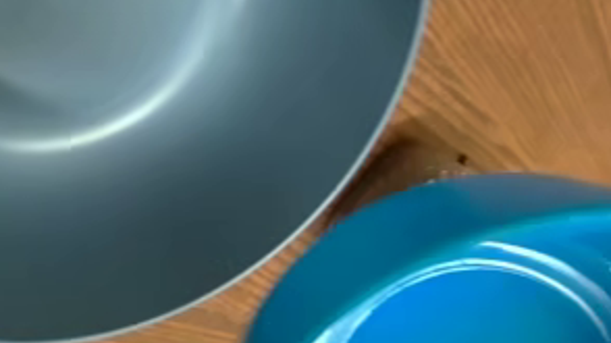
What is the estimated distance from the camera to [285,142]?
0.221m

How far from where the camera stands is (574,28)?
433 mm

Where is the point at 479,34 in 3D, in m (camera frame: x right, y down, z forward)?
(0.092, -0.075, 0.384)

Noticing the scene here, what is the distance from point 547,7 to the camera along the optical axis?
1.329ft

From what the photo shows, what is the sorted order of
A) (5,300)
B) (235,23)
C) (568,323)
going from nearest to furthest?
(568,323), (5,300), (235,23)

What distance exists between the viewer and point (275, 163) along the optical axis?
8.71 inches

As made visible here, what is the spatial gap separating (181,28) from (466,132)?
0.827 feet

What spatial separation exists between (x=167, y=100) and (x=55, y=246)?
0.063 m

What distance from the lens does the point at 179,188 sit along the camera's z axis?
0.224 metres

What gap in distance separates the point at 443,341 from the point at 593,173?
1.636 feet

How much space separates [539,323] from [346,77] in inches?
4.41

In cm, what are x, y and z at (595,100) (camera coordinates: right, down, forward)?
(19.8, -4.9, 50.0)

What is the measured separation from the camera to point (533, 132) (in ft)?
1.559

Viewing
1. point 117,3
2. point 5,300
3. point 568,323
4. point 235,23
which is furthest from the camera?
point 235,23

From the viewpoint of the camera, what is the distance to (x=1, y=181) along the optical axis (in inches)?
7.85

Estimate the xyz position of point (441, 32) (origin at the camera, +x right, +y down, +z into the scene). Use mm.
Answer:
(69, -73, 364)

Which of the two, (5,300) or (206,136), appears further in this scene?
(206,136)

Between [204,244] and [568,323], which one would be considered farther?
[204,244]

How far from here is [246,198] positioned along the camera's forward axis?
22.0 centimetres

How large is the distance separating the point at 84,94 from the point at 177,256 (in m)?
0.062

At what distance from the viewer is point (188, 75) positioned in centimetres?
22.9

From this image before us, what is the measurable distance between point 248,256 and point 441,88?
0.704 feet

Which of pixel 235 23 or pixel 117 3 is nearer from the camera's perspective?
pixel 117 3
